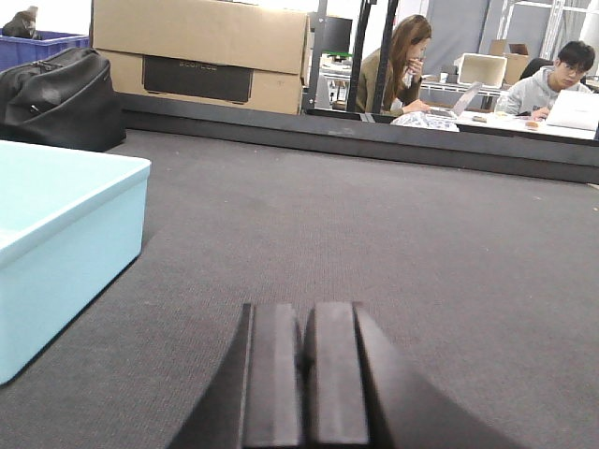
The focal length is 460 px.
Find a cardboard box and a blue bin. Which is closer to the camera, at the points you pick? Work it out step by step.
Cardboard box: at (226, 53), depth ≈ 103.6 cm
Blue bin: at (17, 50), depth ≈ 163.3 cm
Depths: 103.6 < 163.3
Closer: cardboard box
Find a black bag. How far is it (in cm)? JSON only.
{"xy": [59, 102], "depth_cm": 76.9}
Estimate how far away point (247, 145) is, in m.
1.055
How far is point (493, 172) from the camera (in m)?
1.056
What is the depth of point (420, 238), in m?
0.637
